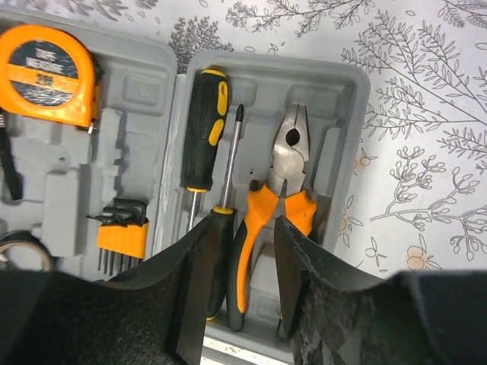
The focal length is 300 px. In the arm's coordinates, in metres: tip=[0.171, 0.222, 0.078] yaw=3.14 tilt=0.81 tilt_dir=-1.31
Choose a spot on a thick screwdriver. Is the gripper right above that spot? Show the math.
Thick screwdriver: pixel (204, 130)
Where the gripper would land: (264, 208)
Offset right in the image ~ -0.042 m
Offset up in the image ~ 0.051 m
Image right, in the arm's axes = (cos(yaw), sin(yaw)) = (cos(3.14), sin(3.14)) = (-1.000, 0.002)
Image up, in the arm's axes = (-sin(yaw), cos(yaw)) = (-0.002, -1.000)
Move = offset right * image right + offset up * image up = -0.042 * (-1.000, 0.002) + 0.051 * (-0.002, -1.000) = (0.042, -0.051) m
Goal = tip + move = (0.171, 0.222) + (0.042, -0.051) = (0.213, 0.171) m
Distance to move = sqrt(0.042**2 + (-0.051)**2) = 0.066 m
Lined up (within 0.02 m)? 0.066 >= 0.02, so no
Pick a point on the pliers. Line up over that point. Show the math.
Pliers: pixel (290, 149)
Where the gripper would land: (264, 208)
Offset right in the image ~ 0.016 m
Offset up in the image ~ 0.038 m
Image right, in the arm's axes = (cos(yaw), sin(yaw)) = (cos(3.14), sin(3.14)) = (-1.000, 0.002)
Image up, in the arm's axes = (-sin(yaw), cos(yaw)) = (-0.002, -1.000)
Move = offset right * image right + offset up * image up = 0.016 * (-1.000, 0.002) + 0.038 * (-0.002, -1.000) = (-0.016, -0.038) m
Goal = tip + move = (0.171, 0.222) + (-0.016, -0.038) = (0.155, 0.184) m
Distance to move = sqrt((-0.016)**2 + (-0.038)**2) = 0.041 m
Already lined up (within 0.02 m)? 0.041 >= 0.02, so no
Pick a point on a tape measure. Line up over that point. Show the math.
Tape measure: pixel (49, 73)
Where the gripper would land: (264, 208)
Offset right in the image ~ -0.131 m
Offset up in the image ~ 0.087 m
Image right, in the arm's axes = (cos(yaw), sin(yaw)) = (cos(3.14), sin(3.14)) = (-1.000, 0.002)
Image up, in the arm's axes = (-sin(yaw), cos(yaw)) = (-0.002, -1.000)
Move = offset right * image right + offset up * image up = -0.131 * (-1.000, 0.002) + 0.087 * (-0.002, -1.000) = (0.131, -0.087) m
Goal = tip + move = (0.171, 0.222) + (0.131, -0.087) = (0.302, 0.135) m
Distance to move = sqrt(0.131**2 + (-0.087)**2) = 0.157 m
Already lined up (within 0.02 m)? 0.157 >= 0.02, so no
